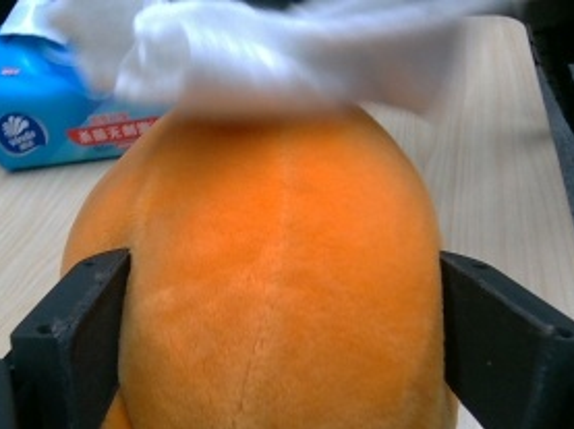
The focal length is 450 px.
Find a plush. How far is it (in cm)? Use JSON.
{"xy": [266, 289], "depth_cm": 7.2}
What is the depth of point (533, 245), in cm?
20.2
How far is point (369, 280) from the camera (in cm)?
7.5
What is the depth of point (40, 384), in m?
0.065
